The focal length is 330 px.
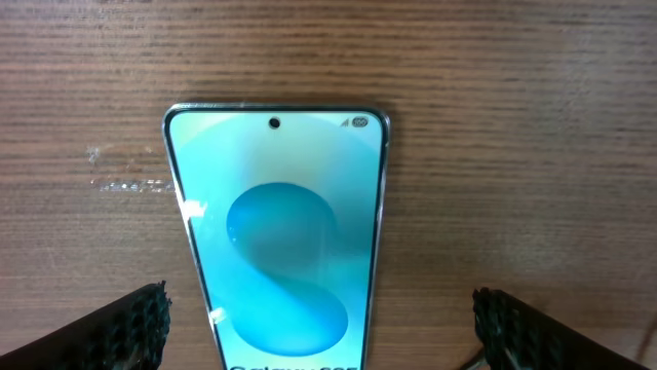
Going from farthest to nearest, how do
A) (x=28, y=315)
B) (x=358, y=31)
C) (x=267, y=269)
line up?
(x=28, y=315) > (x=267, y=269) > (x=358, y=31)

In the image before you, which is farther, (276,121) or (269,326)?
(269,326)

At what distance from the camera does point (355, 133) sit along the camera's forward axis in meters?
0.10

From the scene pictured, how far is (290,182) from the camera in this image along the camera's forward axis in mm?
113

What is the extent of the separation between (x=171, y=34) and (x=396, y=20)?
6.7cm

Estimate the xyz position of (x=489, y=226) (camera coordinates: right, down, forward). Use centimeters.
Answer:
(6.6, 1.6, 13.6)

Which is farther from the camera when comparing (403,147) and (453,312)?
(453,312)

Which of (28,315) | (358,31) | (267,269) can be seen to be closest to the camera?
(358,31)

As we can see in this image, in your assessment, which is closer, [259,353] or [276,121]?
[276,121]

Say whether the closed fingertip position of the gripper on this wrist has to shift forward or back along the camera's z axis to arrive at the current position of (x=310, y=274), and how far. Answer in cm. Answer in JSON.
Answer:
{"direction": "forward", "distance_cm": 3.8}

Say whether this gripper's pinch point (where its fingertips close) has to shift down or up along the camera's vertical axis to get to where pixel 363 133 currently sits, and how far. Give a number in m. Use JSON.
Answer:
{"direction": "up", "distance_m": 0.050}

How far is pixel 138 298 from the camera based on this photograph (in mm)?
82

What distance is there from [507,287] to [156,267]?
0.16m

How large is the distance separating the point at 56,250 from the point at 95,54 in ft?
0.28

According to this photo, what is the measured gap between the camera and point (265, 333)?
0.15 metres

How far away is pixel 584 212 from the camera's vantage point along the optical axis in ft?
0.44

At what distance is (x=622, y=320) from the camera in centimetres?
16.6

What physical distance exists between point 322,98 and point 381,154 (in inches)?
1.04

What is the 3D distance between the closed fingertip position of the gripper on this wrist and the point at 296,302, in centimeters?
4.9

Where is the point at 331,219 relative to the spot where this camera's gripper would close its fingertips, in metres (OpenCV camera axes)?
(0.002, -0.022, 0.025)

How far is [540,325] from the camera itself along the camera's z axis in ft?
0.23

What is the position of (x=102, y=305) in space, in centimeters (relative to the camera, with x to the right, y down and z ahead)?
(-10.4, 5.5, 15.0)

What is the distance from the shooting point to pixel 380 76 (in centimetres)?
10.6

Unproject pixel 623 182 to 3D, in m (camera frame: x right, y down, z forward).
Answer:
(0.114, -0.001, 0.127)

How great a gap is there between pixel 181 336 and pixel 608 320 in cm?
21.3

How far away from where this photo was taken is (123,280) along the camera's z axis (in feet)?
0.47
